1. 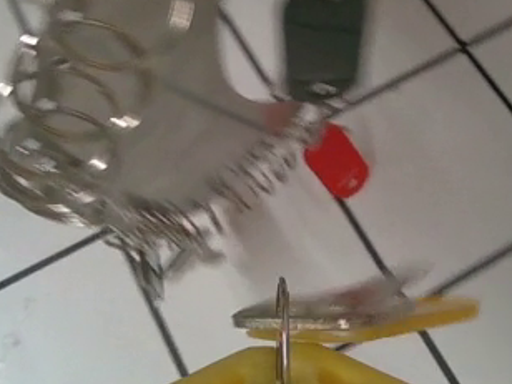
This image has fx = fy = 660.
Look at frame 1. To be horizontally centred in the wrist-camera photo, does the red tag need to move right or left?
Left
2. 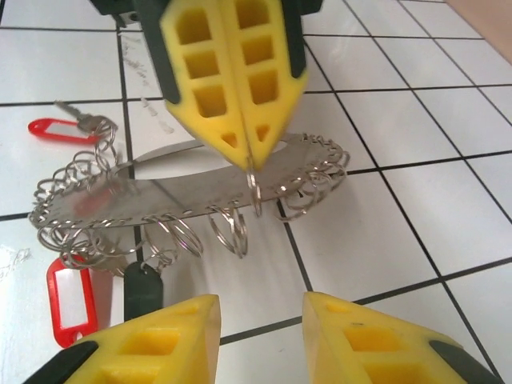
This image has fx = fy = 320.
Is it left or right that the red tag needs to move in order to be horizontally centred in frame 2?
Right
